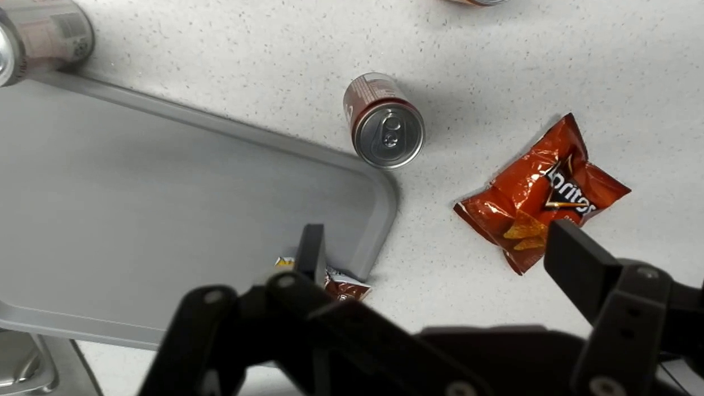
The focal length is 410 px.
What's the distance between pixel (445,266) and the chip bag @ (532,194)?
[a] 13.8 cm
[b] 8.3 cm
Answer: [a] 13.8 cm
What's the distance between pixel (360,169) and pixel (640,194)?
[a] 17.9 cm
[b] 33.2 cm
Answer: [b] 33.2 cm
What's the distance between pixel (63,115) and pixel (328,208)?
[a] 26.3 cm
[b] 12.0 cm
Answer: [a] 26.3 cm
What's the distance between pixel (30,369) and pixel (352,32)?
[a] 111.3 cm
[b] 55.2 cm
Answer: [b] 55.2 cm
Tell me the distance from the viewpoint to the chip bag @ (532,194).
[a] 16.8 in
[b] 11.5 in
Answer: [a] 16.8 in
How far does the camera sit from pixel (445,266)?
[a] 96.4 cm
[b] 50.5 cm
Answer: [b] 50.5 cm
